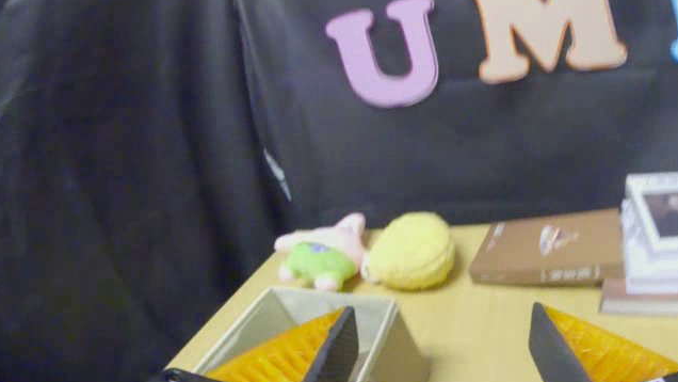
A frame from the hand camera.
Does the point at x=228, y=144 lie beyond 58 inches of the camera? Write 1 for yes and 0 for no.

0

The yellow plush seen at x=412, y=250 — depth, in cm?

60

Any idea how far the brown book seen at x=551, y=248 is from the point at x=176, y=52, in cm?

109

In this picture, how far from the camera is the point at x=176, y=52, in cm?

87

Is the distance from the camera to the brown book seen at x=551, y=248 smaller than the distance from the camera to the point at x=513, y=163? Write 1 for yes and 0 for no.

1

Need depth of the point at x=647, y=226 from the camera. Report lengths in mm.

396

